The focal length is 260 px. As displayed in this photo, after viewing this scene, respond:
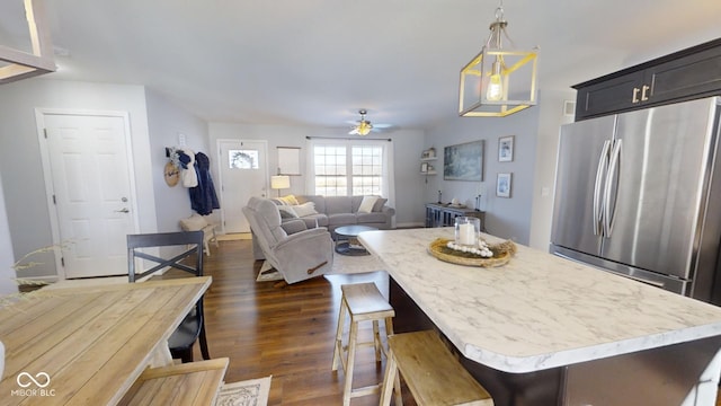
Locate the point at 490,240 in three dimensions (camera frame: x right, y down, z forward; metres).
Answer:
(0.85, 0.25, 1.72)

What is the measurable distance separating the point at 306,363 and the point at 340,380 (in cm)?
29

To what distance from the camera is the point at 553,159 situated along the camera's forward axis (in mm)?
3535

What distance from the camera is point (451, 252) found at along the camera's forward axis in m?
1.36

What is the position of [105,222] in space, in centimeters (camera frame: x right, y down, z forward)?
(-318, 25, 329)

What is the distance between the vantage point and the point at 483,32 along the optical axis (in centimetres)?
198

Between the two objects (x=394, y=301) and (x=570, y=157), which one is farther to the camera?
(x=570, y=157)

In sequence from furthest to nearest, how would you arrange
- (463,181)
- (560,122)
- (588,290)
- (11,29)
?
(463,181), (560,122), (11,29), (588,290)

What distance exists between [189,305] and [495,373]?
1356 millimetres

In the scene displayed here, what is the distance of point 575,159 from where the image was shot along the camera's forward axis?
234 centimetres

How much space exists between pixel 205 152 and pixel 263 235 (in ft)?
11.0

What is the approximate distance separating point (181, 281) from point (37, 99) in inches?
140

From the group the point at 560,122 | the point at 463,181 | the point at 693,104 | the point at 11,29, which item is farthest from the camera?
the point at 463,181

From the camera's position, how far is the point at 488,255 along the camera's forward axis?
126cm

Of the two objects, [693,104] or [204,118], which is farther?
[204,118]

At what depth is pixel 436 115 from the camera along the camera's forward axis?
16.0 ft

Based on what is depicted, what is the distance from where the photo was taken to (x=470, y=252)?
4.33 feet

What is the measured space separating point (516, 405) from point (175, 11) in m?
2.82

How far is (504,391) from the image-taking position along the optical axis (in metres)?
1.06

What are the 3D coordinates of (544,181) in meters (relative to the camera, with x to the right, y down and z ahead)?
(2.48, -0.30, 3.55)

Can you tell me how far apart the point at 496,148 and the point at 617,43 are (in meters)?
2.12

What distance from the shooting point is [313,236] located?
3223mm
